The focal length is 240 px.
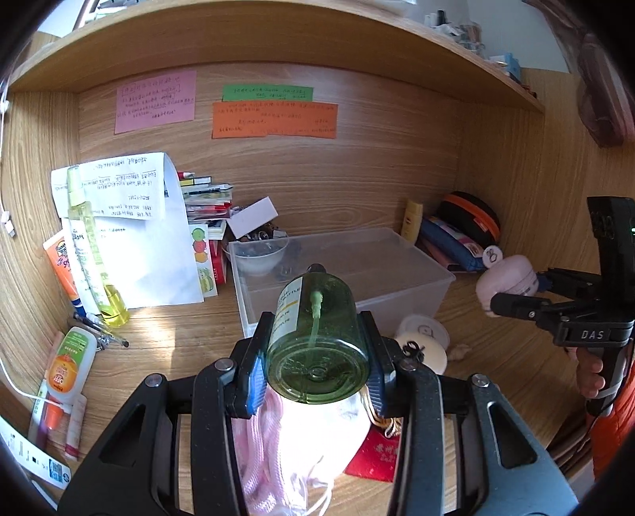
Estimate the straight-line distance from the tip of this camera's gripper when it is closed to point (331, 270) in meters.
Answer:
0.263

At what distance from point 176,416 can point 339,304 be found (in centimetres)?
8.2

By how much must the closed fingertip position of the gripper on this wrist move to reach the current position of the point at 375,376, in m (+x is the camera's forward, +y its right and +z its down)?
(-0.051, 0.021, 0.008)

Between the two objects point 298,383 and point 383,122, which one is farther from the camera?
point 383,122

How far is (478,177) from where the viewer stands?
431 millimetres

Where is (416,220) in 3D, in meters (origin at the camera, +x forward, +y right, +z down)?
(0.463, 0.200, -0.073)

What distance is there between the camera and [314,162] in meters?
0.404

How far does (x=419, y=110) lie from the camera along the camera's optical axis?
1.317 feet

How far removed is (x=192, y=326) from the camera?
0.906 ft

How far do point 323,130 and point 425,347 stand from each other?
1.188ft

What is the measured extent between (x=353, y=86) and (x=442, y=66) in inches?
6.54

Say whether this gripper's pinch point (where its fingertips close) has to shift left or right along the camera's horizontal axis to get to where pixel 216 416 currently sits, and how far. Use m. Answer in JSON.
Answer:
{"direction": "left", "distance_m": 0.028}

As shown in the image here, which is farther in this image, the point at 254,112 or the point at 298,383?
the point at 254,112

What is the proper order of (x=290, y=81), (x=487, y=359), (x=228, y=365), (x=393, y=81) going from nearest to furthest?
(x=228, y=365) → (x=487, y=359) → (x=290, y=81) → (x=393, y=81)

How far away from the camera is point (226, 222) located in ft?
1.097

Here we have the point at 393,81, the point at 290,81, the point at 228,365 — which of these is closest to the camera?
the point at 228,365

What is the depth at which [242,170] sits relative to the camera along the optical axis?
0.373 meters

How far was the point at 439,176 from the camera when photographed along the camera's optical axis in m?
0.490

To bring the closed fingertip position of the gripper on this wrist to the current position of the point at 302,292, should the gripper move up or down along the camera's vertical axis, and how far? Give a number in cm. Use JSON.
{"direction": "up", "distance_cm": 1.8}

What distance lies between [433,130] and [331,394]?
53.3 cm

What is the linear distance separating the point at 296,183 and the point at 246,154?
102 millimetres

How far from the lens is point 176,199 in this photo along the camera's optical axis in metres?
0.238

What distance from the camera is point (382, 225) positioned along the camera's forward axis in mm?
511

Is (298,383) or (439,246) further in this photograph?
(439,246)

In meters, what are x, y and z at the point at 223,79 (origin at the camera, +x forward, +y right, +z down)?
(0.284, -0.147, -0.276)

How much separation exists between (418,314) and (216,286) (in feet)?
0.950

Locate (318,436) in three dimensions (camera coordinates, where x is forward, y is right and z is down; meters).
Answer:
(0.140, 0.000, 0.129)
